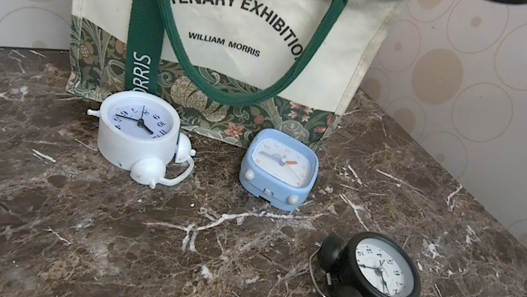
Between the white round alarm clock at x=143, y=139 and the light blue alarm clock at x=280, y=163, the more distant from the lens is the light blue alarm clock.
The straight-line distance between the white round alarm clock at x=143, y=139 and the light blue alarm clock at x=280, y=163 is 16.6 centimeters.
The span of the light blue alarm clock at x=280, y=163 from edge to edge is 8.8 centimeters.
